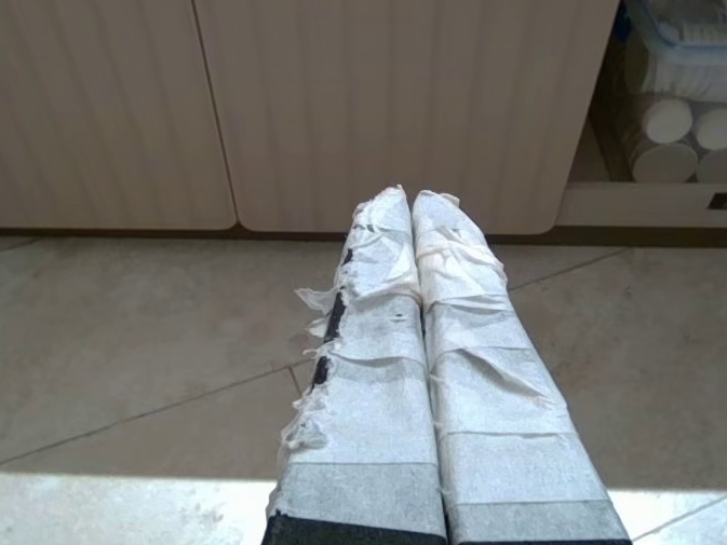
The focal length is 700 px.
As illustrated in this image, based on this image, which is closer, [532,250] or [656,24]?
[656,24]

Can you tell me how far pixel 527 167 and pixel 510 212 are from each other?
0.257 ft

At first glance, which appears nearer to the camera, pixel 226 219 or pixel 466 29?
pixel 466 29

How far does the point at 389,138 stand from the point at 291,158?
4.70 inches

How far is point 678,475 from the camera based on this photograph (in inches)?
30.51

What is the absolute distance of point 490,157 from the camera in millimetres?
833

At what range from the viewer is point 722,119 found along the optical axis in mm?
859

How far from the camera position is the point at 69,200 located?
911mm

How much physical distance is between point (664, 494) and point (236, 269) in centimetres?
58.8

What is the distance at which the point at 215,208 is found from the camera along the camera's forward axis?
911mm

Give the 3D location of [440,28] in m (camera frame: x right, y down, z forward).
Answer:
(0.076, -0.242, 0.701)

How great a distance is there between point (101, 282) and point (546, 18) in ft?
2.139

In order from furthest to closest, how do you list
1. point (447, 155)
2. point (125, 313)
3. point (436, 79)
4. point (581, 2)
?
point (125, 313)
point (447, 155)
point (436, 79)
point (581, 2)

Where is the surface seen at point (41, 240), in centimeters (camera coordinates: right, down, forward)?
(-46.1, -4.7, 100.7)

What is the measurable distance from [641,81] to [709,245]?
28.0cm

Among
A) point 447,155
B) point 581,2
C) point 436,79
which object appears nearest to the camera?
point 581,2

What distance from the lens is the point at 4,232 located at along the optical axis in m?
1.017

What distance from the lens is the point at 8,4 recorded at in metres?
0.692

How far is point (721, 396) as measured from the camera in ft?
2.748

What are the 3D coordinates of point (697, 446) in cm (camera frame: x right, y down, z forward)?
(37.2, 19.4, 79.7)

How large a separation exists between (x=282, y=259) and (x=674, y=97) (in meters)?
0.531

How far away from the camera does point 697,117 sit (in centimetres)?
86.0
